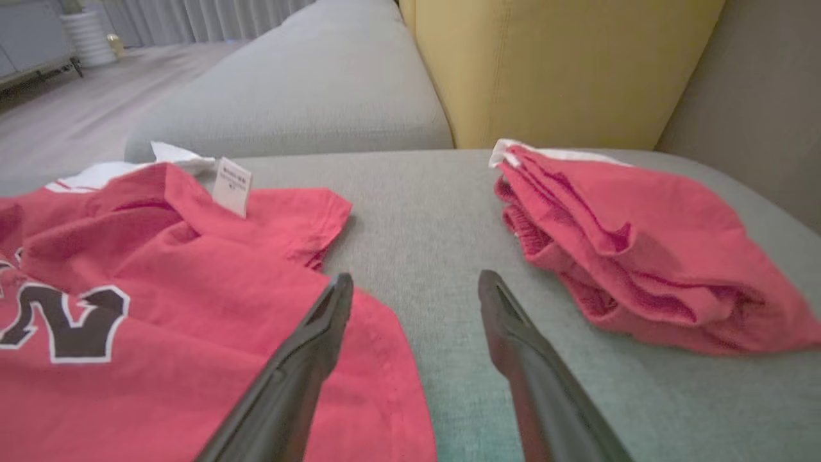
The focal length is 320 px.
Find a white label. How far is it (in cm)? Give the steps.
Position in the image: (232, 187)
Endpoints: (228, 208), (237, 164)
Apparent size = √((237 − 228)² + (208 − 164)²) = 45 px
Actual size ≈ 3.0 cm
Distance = focal length × actual size / apparent size = 320 × 3.0 / 45 = 21.3 cm
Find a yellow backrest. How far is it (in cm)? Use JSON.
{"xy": [560, 72], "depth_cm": 40.0}
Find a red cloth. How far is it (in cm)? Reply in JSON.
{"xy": [651, 254], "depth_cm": 14.5}
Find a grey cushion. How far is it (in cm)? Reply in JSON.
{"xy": [323, 88], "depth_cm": 55.6}
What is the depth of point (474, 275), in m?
0.200
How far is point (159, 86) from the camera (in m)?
1.879
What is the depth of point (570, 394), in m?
0.065
